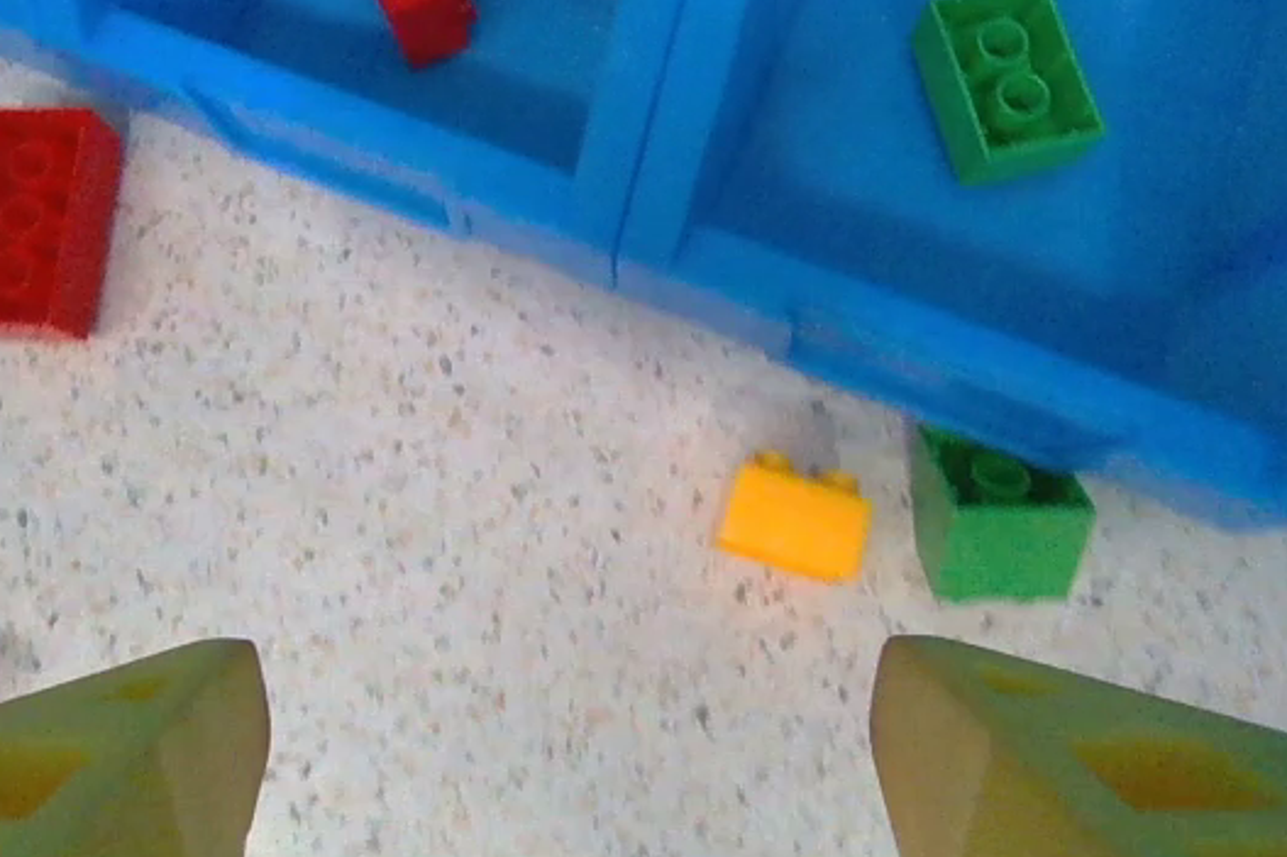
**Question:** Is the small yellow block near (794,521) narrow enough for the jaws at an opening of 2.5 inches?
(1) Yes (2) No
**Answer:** 1

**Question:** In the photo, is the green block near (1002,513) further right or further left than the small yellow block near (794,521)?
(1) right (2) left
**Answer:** 1

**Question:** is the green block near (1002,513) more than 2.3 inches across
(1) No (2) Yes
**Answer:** 1

